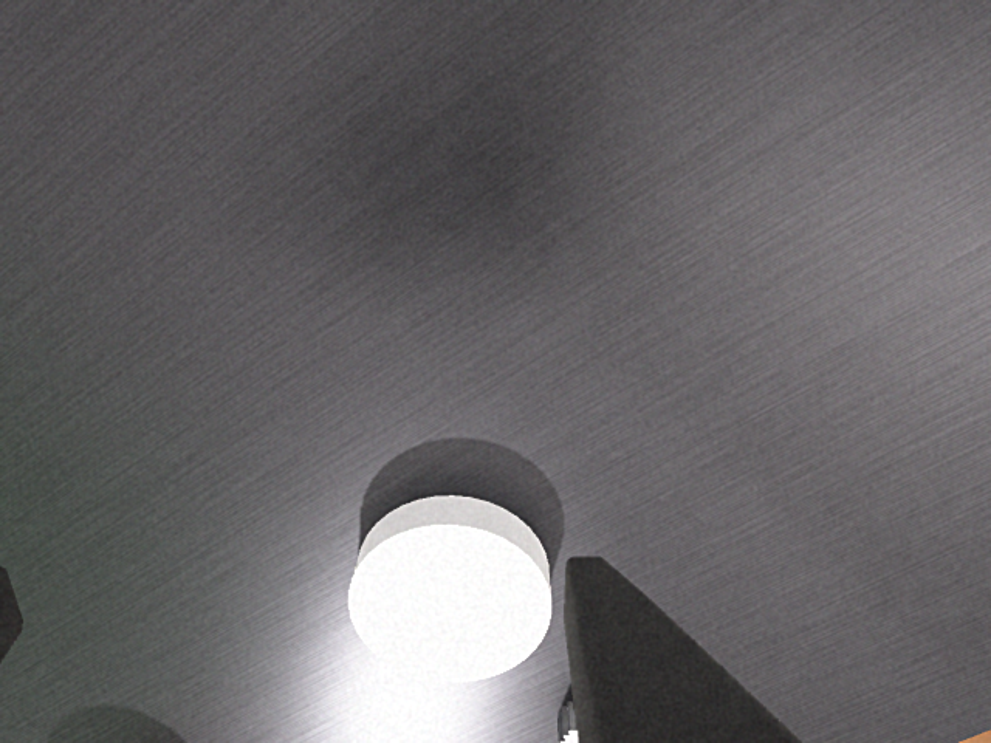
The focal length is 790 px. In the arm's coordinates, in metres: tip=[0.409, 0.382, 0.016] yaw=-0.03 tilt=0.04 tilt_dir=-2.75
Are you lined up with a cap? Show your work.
Cap: at (451, 588)
Spot straight below the gripper: (389, 327)
Error right in the image ≈ 0.015 m
Error up in the image ≈ -0.074 m
Image right, in the arm's axes = (cos(yaw), sin(yaw)) = (cos(-0.03), sin(-0.03)) = (1.000, -0.030)
Image up, in the arm's axes = (-sin(yaw), cos(yaw)) = (0.030, 1.000)
Move = error right · image right + error up · image up = 0.015 · (1.000, -0.030) + (-0.074) · (0.030, 1.000) = (0.013, -0.074) m
Goal = tip + move = (0.409, 0.382) + (0.013, -0.074) = (0.422, 0.308) m
Length of the move = √(0.013² + (-0.074)²) = 0.075 m
Lined up (within 0.02 m)? 0.075 ≥ 0.02, so no
